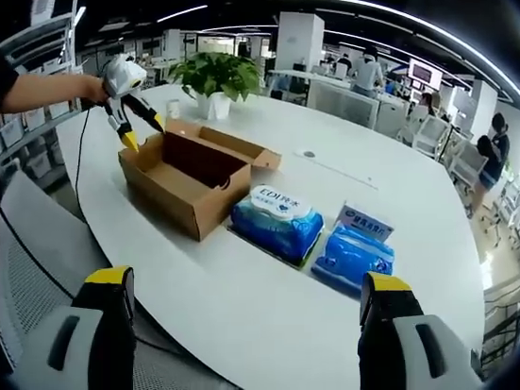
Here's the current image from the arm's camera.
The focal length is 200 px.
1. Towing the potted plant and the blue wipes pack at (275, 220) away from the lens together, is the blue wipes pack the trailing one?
Yes.
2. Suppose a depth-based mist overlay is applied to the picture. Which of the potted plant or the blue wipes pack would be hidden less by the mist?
The blue wipes pack.
